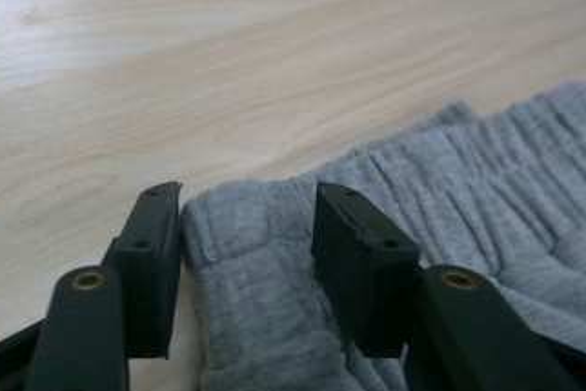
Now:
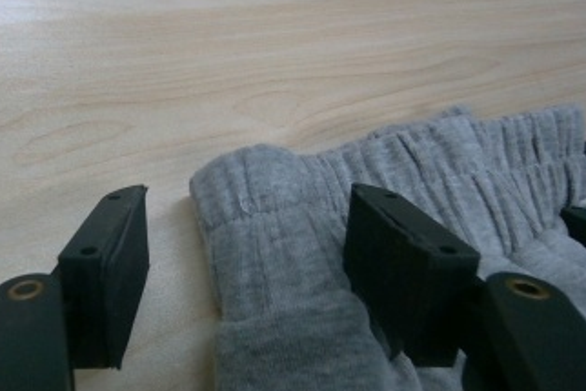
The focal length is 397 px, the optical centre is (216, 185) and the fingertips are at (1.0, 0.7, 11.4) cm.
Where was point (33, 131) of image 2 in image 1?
[25, 197]
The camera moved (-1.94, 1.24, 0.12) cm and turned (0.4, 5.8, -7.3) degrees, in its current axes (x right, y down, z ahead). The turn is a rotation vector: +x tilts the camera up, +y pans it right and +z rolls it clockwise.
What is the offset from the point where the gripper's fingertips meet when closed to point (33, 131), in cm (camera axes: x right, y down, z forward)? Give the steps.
Same point in image 1: (25, 197)
Lens distortion: small
With the camera's turn undone = (25, 197) rotated by (-0.4, -5.8, 7.3) degrees = (-27, 172)
Shift in x = -27 - 33 = -60 px
Pixels from centre = -27 - 216 = -243 px
Depth = (focal length * move right - pixels from centre * move ahead) / shift = (397 * (-1.94) - (-243) * 0.12) / (-60) = (-770.18 - (-29.16)) / (-60) = -741.02 / (-60) = 12.4 cm
Right of the camera = (x - centre x) * depth / focal length = (33 - 216) * 12.4 / 397 = -5.7 cm
Down from the camera = (y - centre y) * depth / focal length = (131 - 185) * 12.4 / 397 = -1.7 cm
From the fingertips = (right, down, depth) - fingertips = (-5.7, -1.7, 12.4) - (1.0, 0.7, 11.4) = (-6.7, -2.4, 1.0) cm
Between the fingers? no
